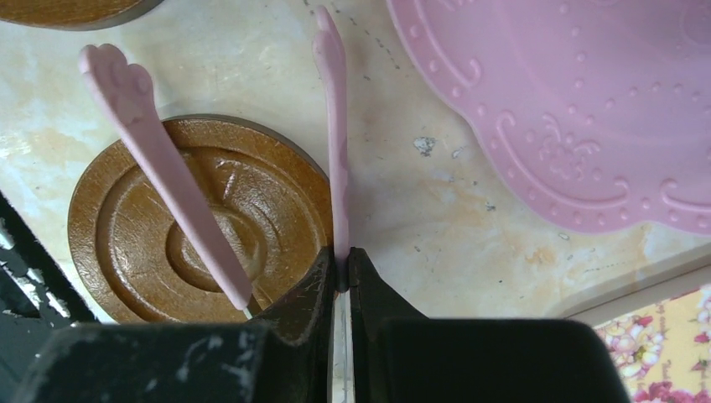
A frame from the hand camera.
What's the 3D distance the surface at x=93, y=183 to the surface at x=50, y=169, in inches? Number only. 0.8
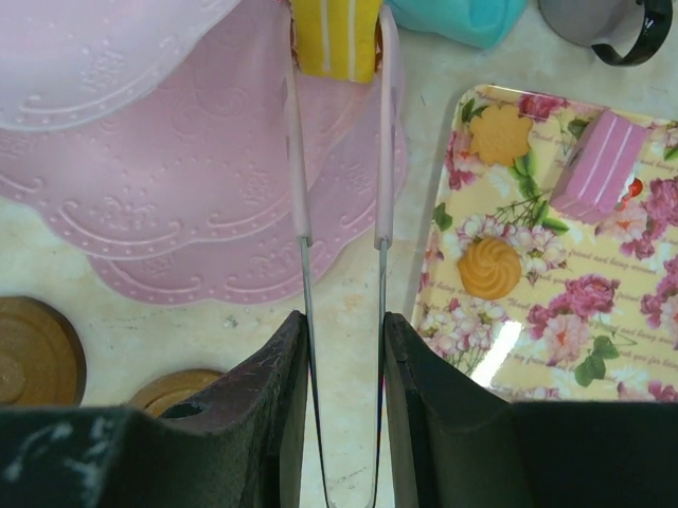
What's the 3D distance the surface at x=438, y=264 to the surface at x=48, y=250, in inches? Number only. 10.8
